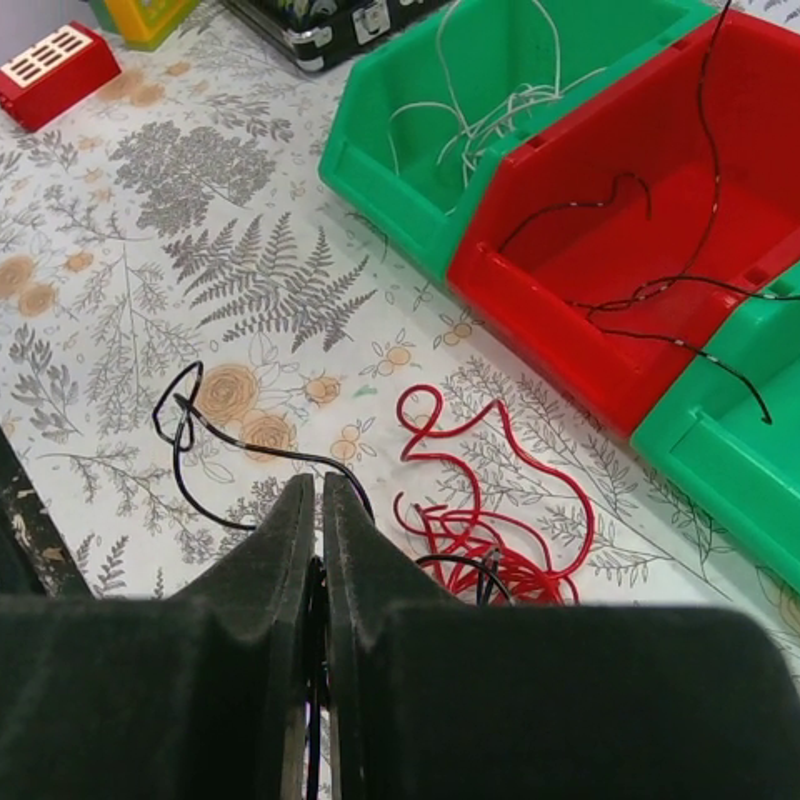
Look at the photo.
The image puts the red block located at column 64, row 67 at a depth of 22 inches.
